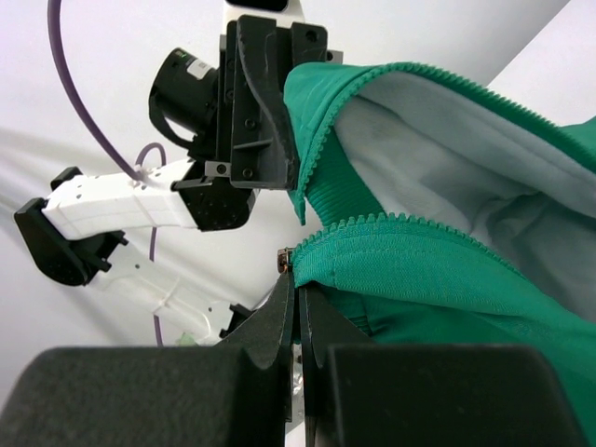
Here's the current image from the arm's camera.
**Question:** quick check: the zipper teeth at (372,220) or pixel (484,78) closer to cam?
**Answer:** zipper teeth at (372,220)

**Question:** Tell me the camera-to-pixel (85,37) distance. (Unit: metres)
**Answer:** 0.647

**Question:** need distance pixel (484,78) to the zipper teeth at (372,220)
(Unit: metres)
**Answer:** 0.712

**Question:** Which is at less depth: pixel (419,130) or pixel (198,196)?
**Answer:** pixel (419,130)

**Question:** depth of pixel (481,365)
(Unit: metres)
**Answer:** 0.032

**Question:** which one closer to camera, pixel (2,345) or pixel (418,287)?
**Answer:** pixel (418,287)

